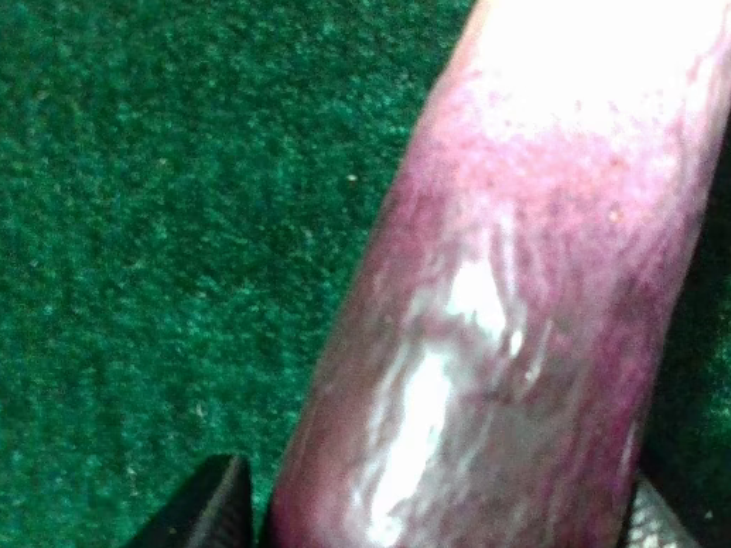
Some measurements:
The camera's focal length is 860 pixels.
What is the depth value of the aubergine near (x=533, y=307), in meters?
Roughly 0.089 meters.
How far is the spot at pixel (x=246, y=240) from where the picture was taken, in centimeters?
Its depth is about 13.1 centimeters.
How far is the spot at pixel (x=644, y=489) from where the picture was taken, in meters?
Close to 0.099 meters.
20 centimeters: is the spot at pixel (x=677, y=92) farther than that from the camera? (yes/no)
no
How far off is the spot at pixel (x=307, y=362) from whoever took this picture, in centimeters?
13.3 centimeters from the camera.
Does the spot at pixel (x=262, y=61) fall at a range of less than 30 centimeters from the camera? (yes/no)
yes
